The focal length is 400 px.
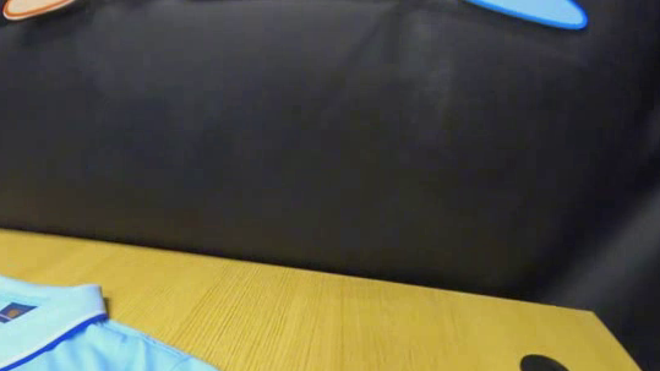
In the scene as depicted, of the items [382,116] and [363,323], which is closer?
[363,323]

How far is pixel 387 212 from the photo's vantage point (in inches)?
16.28

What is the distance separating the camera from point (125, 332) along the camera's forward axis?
252 millimetres

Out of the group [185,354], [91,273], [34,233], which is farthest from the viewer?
[34,233]

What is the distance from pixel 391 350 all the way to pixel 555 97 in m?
0.352

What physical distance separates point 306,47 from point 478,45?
0.173m

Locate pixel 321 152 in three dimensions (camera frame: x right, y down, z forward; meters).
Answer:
(-0.008, -0.038, 0.396)

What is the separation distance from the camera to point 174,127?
15.20 inches

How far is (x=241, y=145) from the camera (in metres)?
0.393

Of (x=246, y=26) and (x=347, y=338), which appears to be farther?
(x=246, y=26)

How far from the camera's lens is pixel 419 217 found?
415 millimetres

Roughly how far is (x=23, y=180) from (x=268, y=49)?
350 mm

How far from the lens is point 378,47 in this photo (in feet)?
1.211

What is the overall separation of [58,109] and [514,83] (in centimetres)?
49.8

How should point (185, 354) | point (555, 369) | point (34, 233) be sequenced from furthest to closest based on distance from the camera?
point (34, 233)
point (555, 369)
point (185, 354)

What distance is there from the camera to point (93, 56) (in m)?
0.357

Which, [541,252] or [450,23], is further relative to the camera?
[541,252]

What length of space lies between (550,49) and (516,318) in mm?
339

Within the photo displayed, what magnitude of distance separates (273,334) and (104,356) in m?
0.132

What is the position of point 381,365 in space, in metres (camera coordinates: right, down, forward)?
(0.041, 0.145, 0.254)

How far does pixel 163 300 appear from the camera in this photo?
0.306 metres

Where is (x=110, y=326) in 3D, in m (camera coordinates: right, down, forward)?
(-0.176, 0.120, 0.258)

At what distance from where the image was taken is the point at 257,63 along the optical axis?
0.371m
